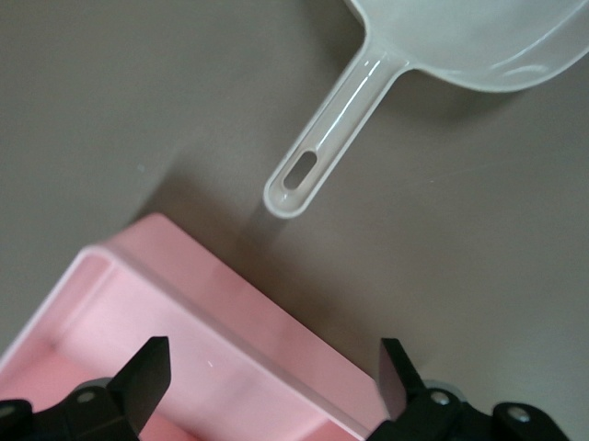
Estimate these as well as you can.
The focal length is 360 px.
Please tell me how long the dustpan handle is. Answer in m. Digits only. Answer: 0.124
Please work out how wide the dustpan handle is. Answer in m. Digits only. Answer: 0.028
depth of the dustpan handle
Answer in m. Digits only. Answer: 0.220
